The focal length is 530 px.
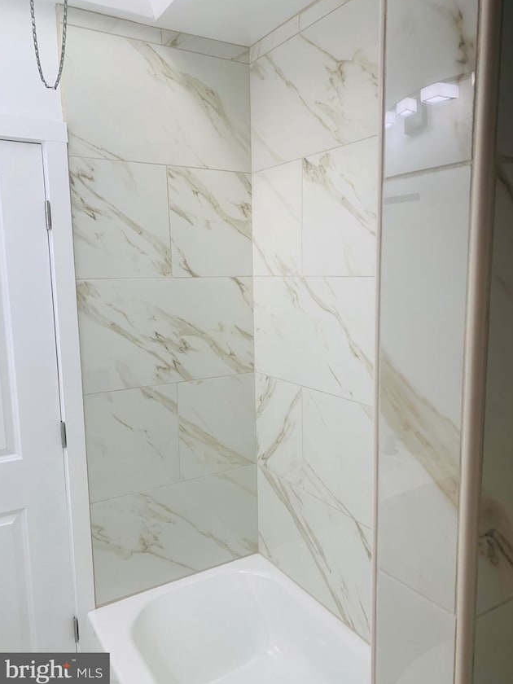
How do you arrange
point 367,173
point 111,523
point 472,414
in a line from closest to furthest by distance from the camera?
1. point 472,414
2. point 367,173
3. point 111,523

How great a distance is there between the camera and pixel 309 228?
1781 mm

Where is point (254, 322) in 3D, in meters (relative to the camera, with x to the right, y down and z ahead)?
(-0.01, -0.08, 2.15)

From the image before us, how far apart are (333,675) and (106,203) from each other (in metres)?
1.75

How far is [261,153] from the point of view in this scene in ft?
6.59

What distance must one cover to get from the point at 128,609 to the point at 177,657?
0.25 m

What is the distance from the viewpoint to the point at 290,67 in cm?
180

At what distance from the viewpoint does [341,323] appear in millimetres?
1674

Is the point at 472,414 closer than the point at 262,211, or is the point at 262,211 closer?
the point at 472,414

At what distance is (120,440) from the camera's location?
6.24 ft

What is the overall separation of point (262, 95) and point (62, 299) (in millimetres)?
1048

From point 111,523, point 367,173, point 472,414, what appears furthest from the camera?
point 111,523

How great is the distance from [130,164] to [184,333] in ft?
2.06

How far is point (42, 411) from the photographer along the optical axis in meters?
1.79

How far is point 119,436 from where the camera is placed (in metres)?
1.90

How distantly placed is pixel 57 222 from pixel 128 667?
1.42 meters

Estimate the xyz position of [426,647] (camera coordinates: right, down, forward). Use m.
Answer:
(0.21, 0.37, 0.64)

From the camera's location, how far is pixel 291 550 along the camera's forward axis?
6.64 ft

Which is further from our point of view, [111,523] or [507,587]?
[111,523]

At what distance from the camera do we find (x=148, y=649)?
1843 mm

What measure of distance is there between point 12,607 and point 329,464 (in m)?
1.18

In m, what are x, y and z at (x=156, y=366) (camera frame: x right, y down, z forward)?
(-0.37, 0.09, 1.95)
